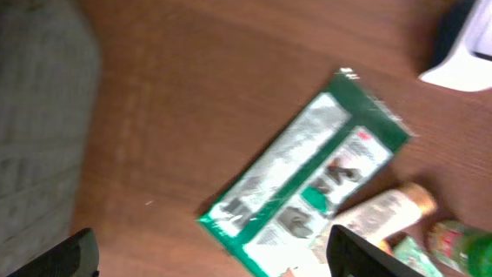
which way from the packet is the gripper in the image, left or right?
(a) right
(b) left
b
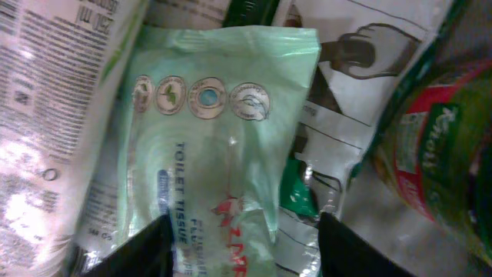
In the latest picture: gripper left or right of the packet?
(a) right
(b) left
a
